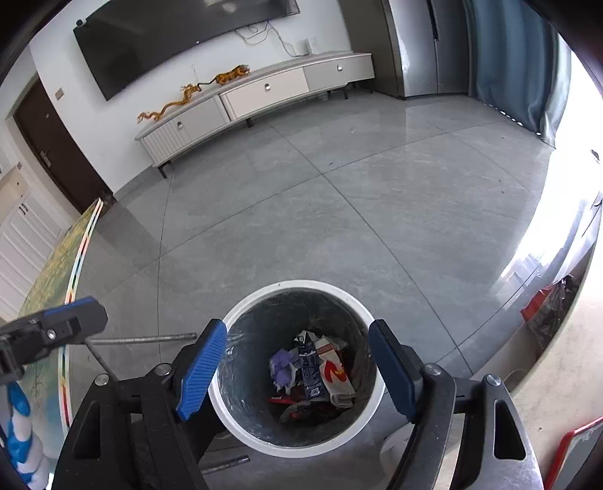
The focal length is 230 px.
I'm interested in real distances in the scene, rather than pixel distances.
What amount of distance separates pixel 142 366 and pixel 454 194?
1.271m

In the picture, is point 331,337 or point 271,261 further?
point 271,261

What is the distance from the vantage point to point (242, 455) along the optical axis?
1.346 ft

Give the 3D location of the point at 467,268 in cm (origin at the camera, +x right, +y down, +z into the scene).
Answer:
(48.9, 1.8, 53.5)

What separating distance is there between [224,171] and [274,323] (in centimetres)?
106.5

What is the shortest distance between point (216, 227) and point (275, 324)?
0.634 metres

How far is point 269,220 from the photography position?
0.836m

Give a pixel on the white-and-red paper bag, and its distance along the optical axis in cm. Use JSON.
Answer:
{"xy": [334, 376], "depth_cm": 37.1}

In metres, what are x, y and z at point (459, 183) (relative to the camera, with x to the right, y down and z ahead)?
(0.643, -0.314, 0.713)

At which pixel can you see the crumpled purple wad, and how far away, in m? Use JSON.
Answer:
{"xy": [282, 365], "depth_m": 0.403}

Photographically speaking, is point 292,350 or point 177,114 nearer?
point 292,350

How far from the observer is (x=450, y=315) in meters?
0.485

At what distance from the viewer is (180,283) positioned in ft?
2.550

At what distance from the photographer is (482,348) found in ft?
1.348

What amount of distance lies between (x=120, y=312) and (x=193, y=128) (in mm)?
1223

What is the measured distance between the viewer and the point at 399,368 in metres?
0.072

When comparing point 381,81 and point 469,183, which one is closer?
point 469,183

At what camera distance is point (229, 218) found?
2.995 ft

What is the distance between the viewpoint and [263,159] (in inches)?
44.47

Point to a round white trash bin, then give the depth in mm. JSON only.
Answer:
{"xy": [241, 437], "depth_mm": 226}
